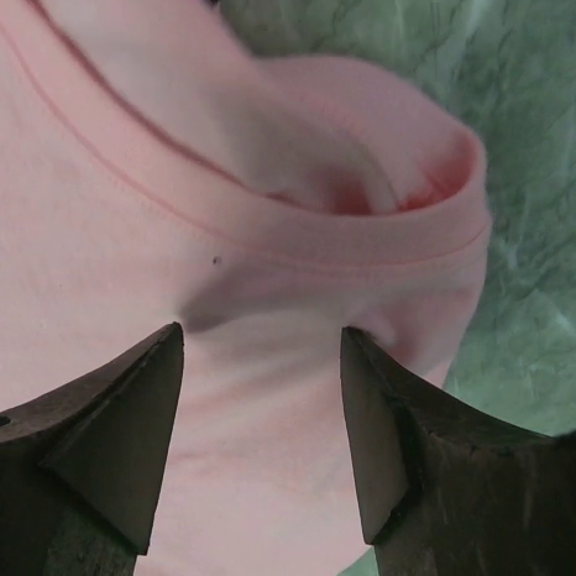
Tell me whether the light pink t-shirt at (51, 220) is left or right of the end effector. Left!
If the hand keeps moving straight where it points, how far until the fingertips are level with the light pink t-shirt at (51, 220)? 2.1cm from the fingertips.
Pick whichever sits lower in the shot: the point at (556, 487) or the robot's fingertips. The point at (556, 487) is lower in the shot.
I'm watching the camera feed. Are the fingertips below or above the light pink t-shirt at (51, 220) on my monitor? In the photo, the fingertips are below the light pink t-shirt at (51, 220).
